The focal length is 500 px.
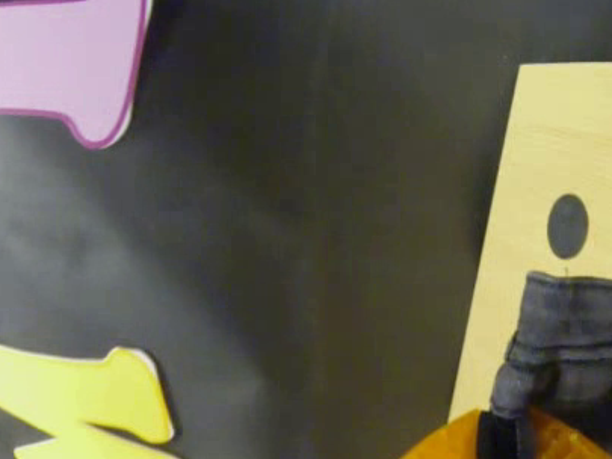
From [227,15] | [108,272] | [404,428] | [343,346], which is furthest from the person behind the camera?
[404,428]

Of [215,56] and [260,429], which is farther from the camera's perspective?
[260,429]

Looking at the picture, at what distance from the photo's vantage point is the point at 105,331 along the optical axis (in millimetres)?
444

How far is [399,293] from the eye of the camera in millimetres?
477

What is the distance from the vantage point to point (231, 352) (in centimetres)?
45.6

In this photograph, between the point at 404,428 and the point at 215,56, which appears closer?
the point at 215,56

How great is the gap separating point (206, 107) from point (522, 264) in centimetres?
32.5

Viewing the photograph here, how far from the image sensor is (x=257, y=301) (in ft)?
1.459

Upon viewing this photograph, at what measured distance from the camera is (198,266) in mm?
428

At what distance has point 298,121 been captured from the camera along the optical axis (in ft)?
1.363

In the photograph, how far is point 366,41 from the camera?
40.5cm

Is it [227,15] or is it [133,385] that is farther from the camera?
[133,385]

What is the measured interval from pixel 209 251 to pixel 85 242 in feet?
0.394

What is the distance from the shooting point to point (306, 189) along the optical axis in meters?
0.430

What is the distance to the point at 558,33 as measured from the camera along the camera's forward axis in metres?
0.394

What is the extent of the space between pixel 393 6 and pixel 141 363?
44.8 cm

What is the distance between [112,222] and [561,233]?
38.5 cm

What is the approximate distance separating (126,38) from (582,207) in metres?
0.406

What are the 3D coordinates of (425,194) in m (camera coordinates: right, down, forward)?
(0.114, -0.039, 0.455)

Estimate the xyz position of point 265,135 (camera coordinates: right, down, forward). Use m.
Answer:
(-0.038, -0.089, 0.412)

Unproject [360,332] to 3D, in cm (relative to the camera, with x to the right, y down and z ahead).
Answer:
(5.0, 11.7, 47.9)

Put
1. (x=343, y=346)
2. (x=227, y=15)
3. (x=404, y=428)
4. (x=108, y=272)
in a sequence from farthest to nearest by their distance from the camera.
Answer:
(x=404, y=428) → (x=343, y=346) → (x=108, y=272) → (x=227, y=15)

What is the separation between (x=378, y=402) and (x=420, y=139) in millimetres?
325
